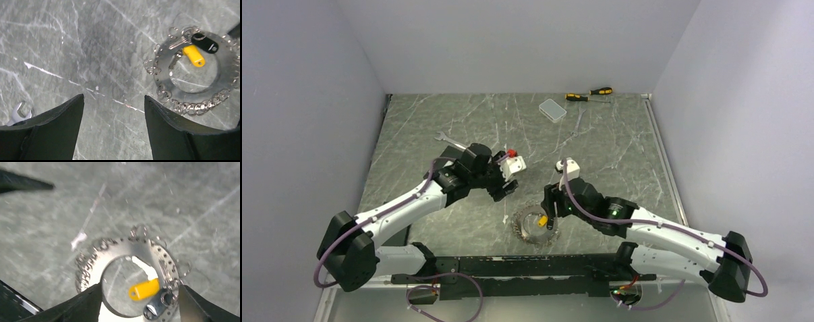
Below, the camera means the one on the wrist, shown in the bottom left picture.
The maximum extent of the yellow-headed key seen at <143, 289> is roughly 4 centimetres.
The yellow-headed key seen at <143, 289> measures 2 centimetres across.
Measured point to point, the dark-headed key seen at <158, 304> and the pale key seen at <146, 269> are 5 centimetres apart.
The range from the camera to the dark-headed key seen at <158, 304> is 27 centimetres.
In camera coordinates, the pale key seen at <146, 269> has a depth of 28 centimetres.
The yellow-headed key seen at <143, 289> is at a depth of 26 centimetres.
